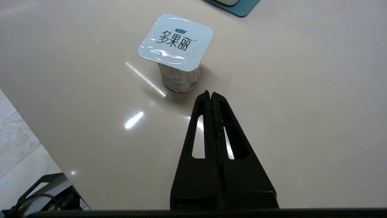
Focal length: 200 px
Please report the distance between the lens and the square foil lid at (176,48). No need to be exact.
approx. 21 cm

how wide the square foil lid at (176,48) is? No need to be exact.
approx. 6 cm

